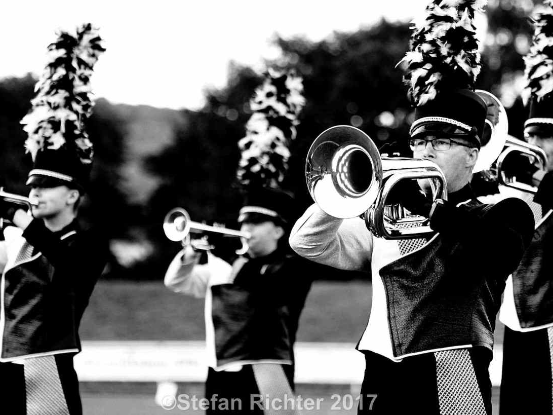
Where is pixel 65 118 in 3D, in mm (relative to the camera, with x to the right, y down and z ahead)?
(-1310, -550, 10096)

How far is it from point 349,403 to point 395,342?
11.5 feet

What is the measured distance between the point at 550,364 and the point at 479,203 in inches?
77.8

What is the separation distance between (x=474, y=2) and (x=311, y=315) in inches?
1170

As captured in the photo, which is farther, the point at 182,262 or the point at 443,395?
the point at 182,262

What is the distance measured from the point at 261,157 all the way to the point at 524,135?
363 cm

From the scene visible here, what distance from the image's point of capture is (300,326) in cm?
3553

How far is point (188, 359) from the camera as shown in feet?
77.0

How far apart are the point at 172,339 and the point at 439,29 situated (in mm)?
27120

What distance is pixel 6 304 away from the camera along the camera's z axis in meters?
9.27

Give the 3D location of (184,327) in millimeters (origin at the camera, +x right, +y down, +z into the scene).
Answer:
(-2003, 2590, 35241)

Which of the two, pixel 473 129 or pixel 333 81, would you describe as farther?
pixel 333 81

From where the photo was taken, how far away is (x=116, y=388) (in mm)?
23334

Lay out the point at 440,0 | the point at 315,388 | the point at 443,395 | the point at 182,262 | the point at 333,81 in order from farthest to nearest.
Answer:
1. the point at 333,81
2. the point at 315,388
3. the point at 182,262
4. the point at 440,0
5. the point at 443,395

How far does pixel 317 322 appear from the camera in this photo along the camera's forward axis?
36.2 m

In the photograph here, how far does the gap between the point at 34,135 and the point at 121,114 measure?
6131 centimetres

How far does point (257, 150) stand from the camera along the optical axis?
43.1 ft

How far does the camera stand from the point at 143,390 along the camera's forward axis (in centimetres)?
2373

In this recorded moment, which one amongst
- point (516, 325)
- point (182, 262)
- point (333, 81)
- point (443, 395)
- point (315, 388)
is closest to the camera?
point (443, 395)

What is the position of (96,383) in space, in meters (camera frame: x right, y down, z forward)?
(-2.56, 2.50, 23.10)

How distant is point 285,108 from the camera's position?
44.2 feet

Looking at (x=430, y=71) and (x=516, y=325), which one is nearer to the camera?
(x=430, y=71)

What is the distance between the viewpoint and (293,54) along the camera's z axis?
2704 inches
